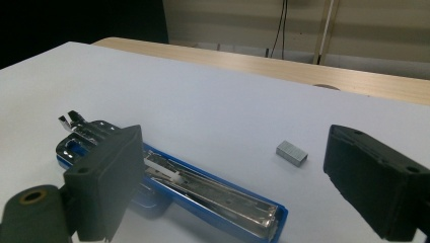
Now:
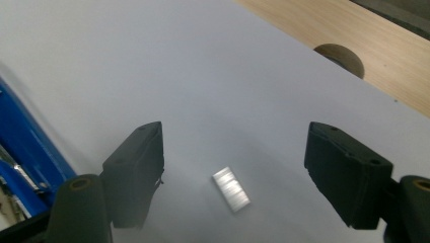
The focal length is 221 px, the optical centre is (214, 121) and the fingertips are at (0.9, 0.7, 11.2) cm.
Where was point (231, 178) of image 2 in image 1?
[290, 143]
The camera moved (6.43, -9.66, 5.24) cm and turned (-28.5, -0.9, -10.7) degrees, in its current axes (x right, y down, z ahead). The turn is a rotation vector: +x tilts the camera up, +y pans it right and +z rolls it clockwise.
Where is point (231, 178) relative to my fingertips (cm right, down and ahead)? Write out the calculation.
Same point in image 1: (290, 143)
Lens distortion: small
Without the rotation = (290, 143) rotated by (28.5, 0.9, 10.7) degrees = (304, 44)
Disparity in y = 44 - 178 = -134 px
Pixels from centre = 44 - 121 = -77 px
Depth = (focal length * move down - pixels from centre * move ahead) / disparity = (221 * (-9.66) - (-77) * 5.24) / (-134) = (-2134.86 - (-403.48)) / (-134) = -1731.38 / (-134) = 12.9 cm
Right of the camera = (x - centre x) * depth / focal length = (231 - 214) * 12.9 / 221 = 1.0 cm
Down from the camera = (y - centre y) * depth / focal length = (178 - 121) * 12.9 / 221 = 3.3 cm
From the fingertips = (right, down, depth) - fingertips = (1.0, 3.3, 12.9) - (0.9, 0.7, 11.2) = (0.1, 2.6, 1.7) cm
Would the fingertips close on that exact spot? no
